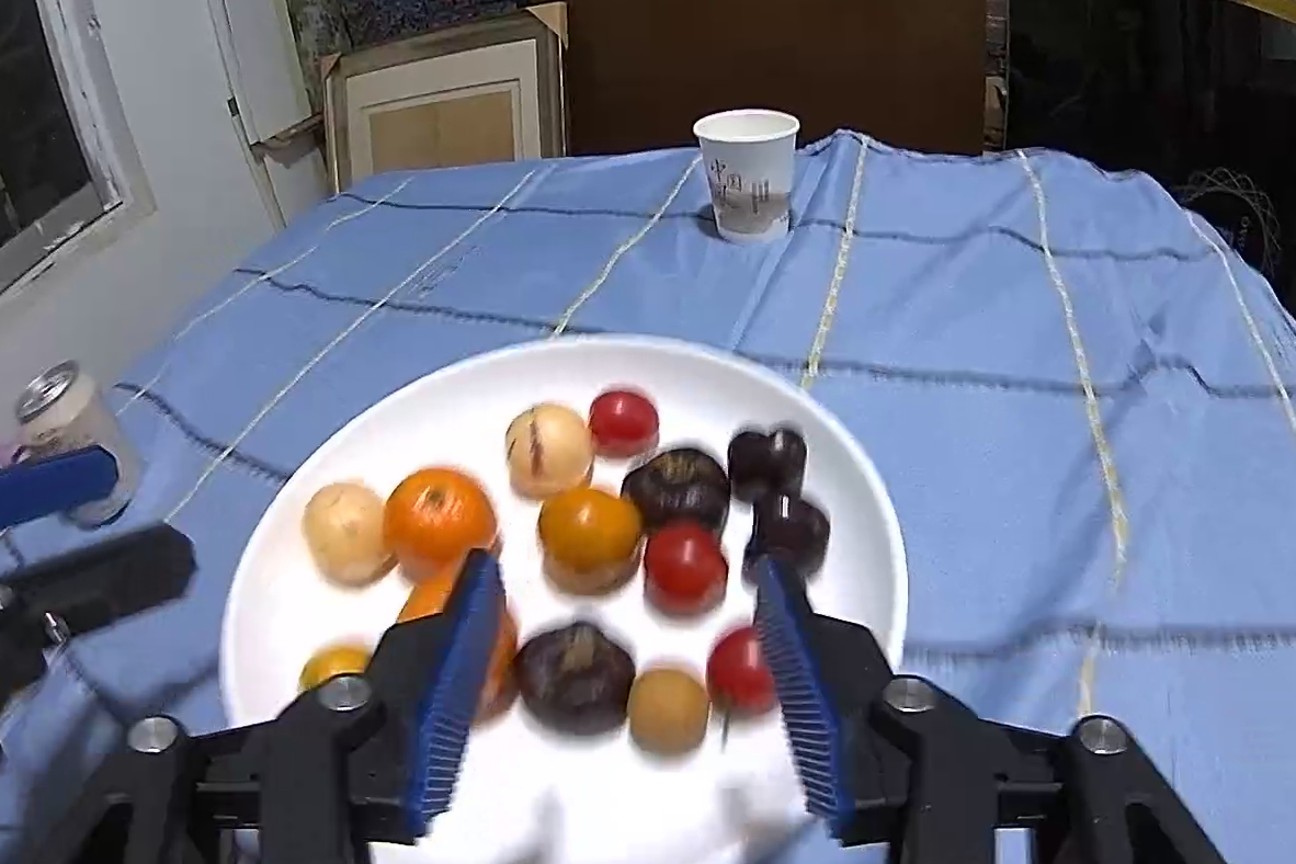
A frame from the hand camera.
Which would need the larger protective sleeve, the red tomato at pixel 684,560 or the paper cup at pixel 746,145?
the paper cup
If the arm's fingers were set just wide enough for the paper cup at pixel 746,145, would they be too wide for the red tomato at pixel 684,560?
yes
